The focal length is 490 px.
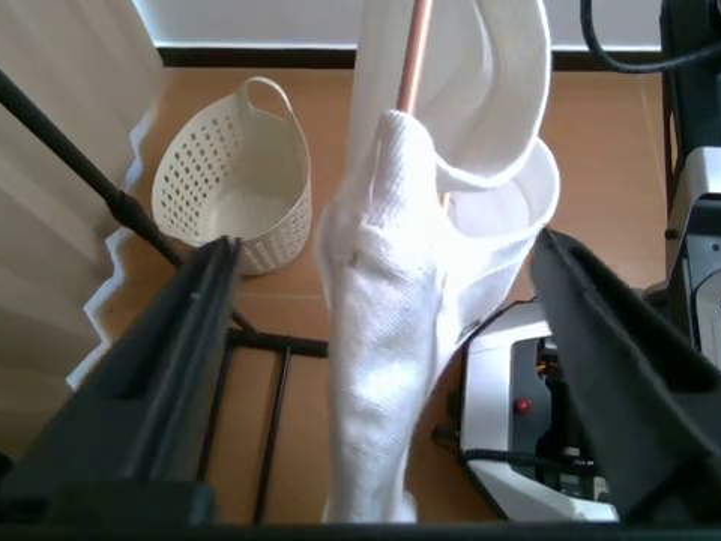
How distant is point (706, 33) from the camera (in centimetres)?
49.0

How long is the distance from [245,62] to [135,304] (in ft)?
3.101

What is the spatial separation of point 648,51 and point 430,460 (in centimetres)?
139.1

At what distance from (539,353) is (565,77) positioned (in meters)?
0.997

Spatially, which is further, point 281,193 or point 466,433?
point 281,193

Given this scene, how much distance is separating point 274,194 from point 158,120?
0.498 meters

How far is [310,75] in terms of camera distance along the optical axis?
1.734 m

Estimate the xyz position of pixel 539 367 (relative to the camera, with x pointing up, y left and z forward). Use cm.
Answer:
(-21.6, -39.9, 109.4)

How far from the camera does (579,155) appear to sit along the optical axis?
1.501m

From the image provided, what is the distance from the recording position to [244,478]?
1278 millimetres

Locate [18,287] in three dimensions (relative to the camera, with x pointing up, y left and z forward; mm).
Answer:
(-38, 742, 1032)

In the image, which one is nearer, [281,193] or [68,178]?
[68,178]

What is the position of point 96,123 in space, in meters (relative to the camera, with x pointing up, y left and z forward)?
(0.375, 0.674, 1.223)

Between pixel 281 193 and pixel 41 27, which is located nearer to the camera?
pixel 41 27

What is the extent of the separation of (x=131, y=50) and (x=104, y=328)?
0.812 metres

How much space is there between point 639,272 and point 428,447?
748mm

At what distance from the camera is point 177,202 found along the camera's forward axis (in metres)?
1.268

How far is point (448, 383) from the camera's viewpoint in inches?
50.19

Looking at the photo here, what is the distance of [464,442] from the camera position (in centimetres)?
105.9

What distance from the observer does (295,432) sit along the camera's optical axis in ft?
4.297

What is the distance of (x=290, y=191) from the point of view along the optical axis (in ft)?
5.020
